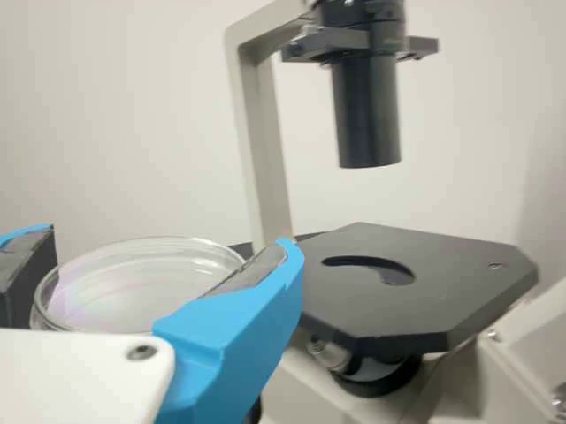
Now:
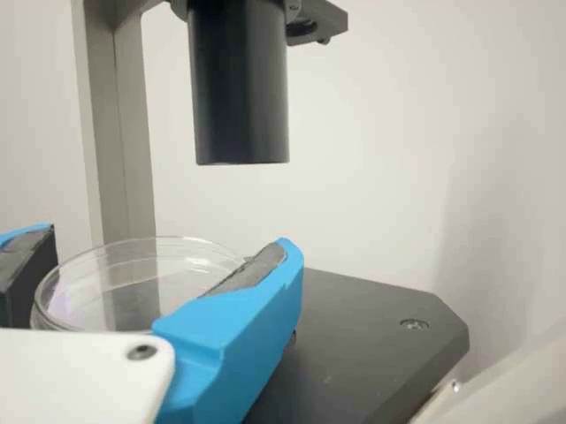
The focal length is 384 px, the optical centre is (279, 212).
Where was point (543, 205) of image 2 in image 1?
out of view
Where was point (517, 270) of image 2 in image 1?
out of view
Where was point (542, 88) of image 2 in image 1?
out of view
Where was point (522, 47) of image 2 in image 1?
out of view
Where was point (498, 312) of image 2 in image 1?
out of view
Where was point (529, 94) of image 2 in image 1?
out of view
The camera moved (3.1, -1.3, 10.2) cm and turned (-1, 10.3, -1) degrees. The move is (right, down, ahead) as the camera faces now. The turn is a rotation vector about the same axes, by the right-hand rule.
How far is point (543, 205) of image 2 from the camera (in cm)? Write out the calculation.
Same point in image 1: out of view, so can't triangulate
Depth ≈ 27.2 cm
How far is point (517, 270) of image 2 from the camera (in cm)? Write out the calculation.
Same point in image 1: out of view, so can't triangulate
Depth ≈ 28.9 cm
